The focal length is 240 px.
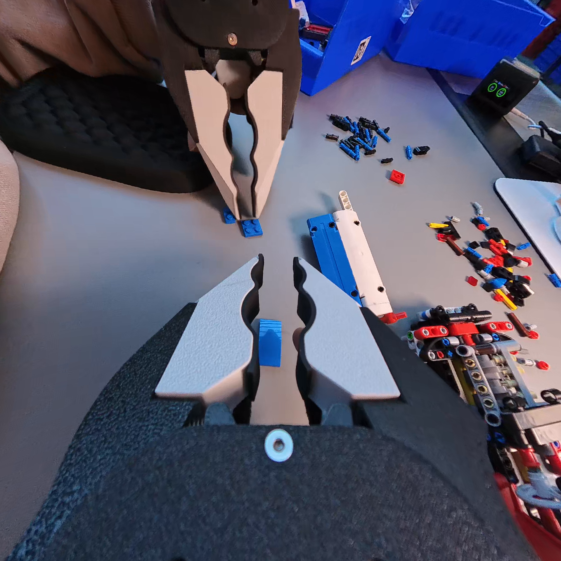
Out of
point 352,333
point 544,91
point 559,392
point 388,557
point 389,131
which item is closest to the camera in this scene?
point 388,557

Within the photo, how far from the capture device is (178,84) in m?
0.154

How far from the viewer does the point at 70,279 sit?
0.531ft

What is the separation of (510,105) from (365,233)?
46.4 cm

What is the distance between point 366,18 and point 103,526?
486 mm

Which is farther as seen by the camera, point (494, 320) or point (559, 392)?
point (494, 320)

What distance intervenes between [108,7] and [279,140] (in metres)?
0.172

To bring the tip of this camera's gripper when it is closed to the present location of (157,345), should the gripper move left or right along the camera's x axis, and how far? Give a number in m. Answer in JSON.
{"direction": "left", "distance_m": 0.040}

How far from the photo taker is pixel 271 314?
18.1 centimetres

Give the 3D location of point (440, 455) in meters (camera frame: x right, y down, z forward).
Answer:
(0.035, 0.038, 0.052)

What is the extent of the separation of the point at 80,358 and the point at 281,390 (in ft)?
0.415

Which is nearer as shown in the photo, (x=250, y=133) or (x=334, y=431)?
(x=334, y=431)

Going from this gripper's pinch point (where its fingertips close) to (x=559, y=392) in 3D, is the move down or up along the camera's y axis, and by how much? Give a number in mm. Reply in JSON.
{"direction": "down", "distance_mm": 83}

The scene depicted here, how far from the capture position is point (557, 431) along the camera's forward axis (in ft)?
0.429

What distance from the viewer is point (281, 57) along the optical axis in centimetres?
15.9

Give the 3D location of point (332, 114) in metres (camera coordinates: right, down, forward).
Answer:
(0.073, -0.231, 0.326)

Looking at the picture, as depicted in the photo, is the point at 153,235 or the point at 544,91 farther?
the point at 544,91

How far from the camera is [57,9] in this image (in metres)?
0.190

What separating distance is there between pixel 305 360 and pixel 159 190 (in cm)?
20.5

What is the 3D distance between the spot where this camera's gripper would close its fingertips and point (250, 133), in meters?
0.198

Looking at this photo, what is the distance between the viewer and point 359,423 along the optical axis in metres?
0.063

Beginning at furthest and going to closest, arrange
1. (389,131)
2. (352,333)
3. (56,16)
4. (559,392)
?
(389,131)
(56,16)
(559,392)
(352,333)

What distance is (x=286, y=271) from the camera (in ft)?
0.659

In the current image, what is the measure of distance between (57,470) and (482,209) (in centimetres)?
44.4

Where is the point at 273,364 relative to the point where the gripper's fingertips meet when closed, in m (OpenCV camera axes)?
(-0.005, 0.071, 0.006)

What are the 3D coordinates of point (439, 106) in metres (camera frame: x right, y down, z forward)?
(0.276, -0.302, 0.408)

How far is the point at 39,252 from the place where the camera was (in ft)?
0.542
